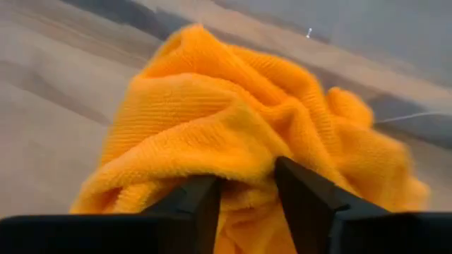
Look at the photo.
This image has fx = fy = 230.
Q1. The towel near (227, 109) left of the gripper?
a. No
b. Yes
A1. b.

